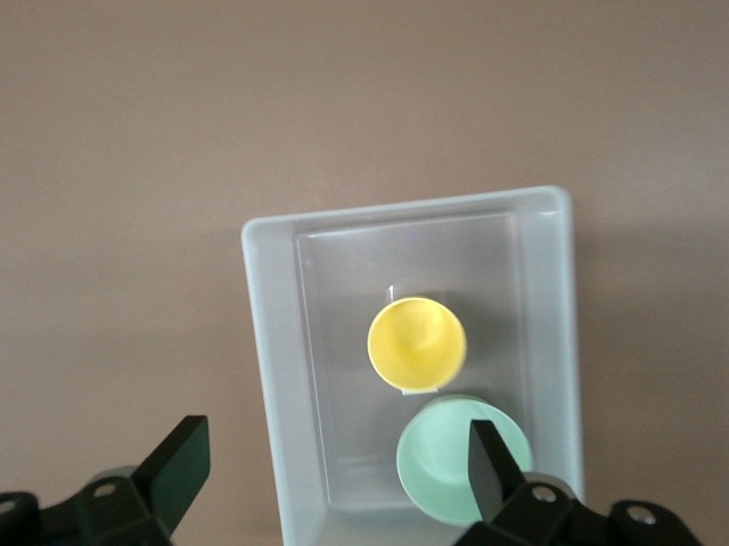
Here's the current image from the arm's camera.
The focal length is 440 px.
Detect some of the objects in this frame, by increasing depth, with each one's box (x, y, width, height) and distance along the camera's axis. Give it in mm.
- yellow cup: [368, 297, 98, 94], 403 mm
- white plastic bin: [243, 187, 340, 359], 408 mm
- mint green cup: [396, 395, 137, 131], 429 mm

